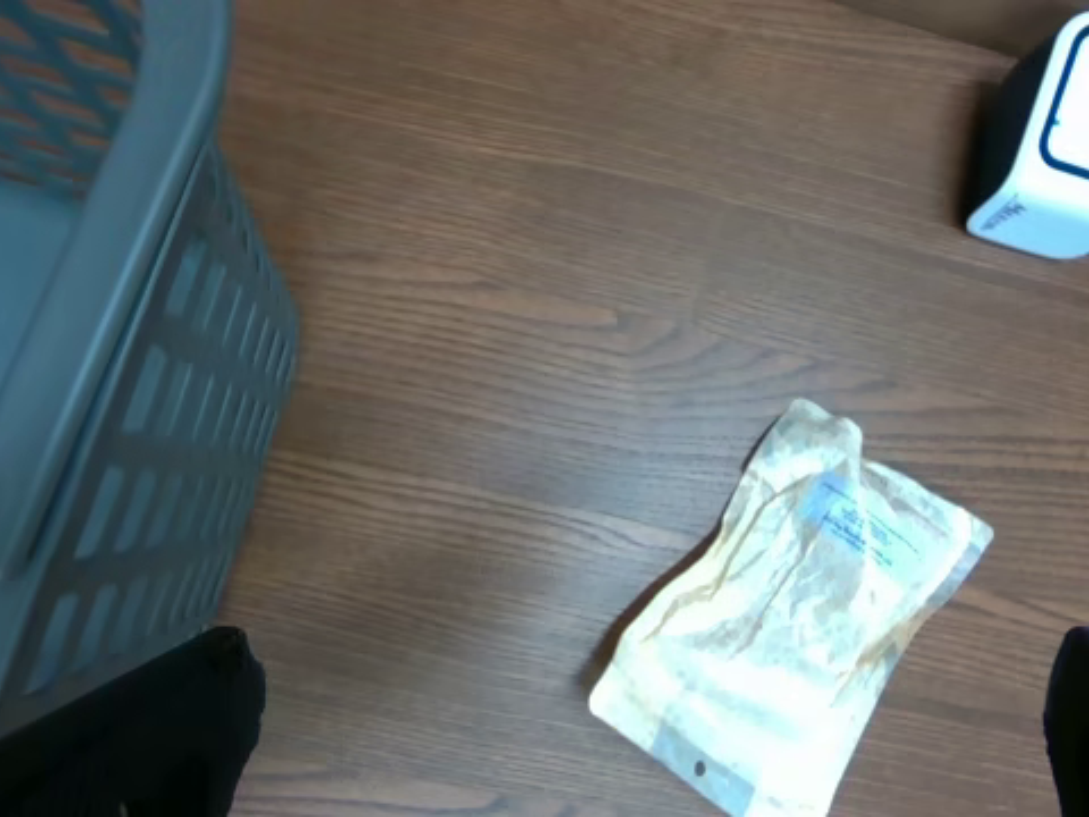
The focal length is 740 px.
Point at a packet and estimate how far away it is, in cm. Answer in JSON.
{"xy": [756, 659], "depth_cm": 41.4}
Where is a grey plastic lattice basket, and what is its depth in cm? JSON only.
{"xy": [96, 325], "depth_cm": 16.0}
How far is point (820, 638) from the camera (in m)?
0.42
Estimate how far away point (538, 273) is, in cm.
45.3
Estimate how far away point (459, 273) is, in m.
0.45
